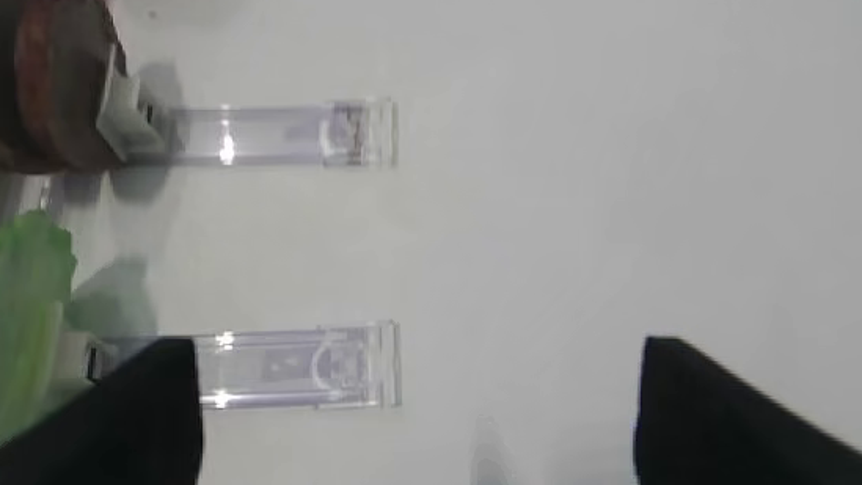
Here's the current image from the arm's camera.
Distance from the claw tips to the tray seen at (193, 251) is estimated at two hundred seventy-five millimetres.
